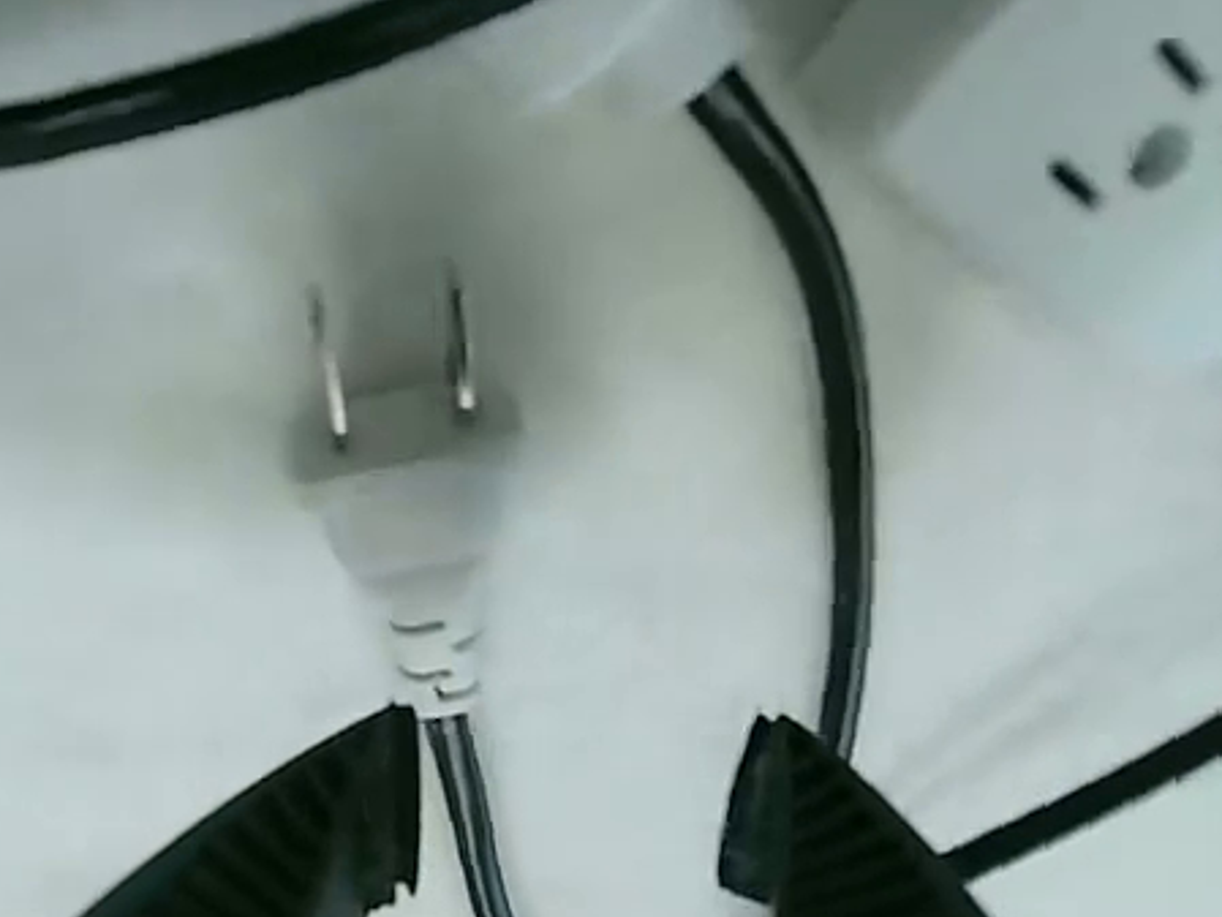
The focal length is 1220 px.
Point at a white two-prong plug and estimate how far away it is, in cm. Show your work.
Pixel: (404, 466)
Opposite edges: (301, 483), (501, 506)
Apparent span = sqrt((501 - 301)**2 + (506 - 483)**2) = 201 px
Physical span ~ 2.2 cm
Depth = focal length * physical span / apparent span = 1220 * 2.2 / 201 = 13.4 cm
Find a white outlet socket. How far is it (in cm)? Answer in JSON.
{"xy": [1111, 126], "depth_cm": 11.6}
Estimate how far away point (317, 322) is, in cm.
12.7
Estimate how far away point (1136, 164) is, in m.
0.118
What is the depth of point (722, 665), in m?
0.156
